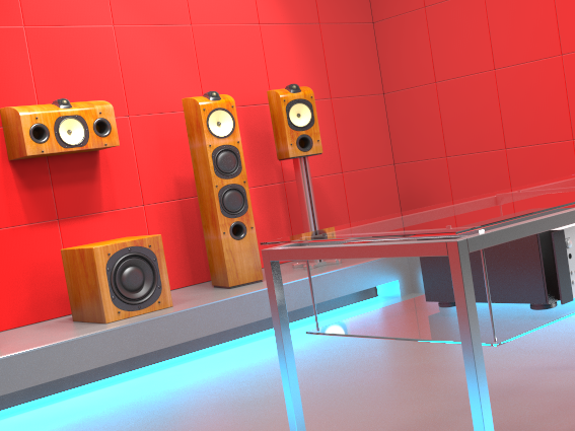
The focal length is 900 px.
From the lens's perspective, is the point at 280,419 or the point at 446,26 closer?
the point at 280,419

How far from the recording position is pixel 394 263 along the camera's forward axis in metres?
5.18

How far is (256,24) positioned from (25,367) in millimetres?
2714

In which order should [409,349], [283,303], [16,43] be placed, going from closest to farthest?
[283,303] → [409,349] → [16,43]

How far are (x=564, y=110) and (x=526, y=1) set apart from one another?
692mm

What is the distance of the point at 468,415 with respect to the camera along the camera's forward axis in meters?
2.74

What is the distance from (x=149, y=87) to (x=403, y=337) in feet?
12.2

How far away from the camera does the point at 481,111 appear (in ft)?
18.5

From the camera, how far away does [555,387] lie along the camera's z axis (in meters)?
2.86

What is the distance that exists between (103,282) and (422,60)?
9.16ft

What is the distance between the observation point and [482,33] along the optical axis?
5552 mm

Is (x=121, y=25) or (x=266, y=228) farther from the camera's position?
(x=266, y=228)

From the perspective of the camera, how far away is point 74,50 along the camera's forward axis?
491cm

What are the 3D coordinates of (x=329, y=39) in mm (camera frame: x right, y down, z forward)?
(280, -1179, 6016)

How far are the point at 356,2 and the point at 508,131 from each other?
147 cm

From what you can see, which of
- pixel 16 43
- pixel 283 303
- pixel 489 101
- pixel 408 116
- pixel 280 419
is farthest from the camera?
pixel 408 116

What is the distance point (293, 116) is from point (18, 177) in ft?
4.91

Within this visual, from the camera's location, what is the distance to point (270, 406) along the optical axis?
10.7 ft

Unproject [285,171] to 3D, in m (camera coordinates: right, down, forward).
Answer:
(-0.01, -0.28, 5.73)

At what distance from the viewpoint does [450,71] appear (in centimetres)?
579

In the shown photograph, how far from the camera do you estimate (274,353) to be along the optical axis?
165 inches

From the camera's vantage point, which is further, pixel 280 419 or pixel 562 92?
pixel 562 92

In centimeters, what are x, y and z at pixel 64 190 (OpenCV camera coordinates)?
(-116, -13, 483)
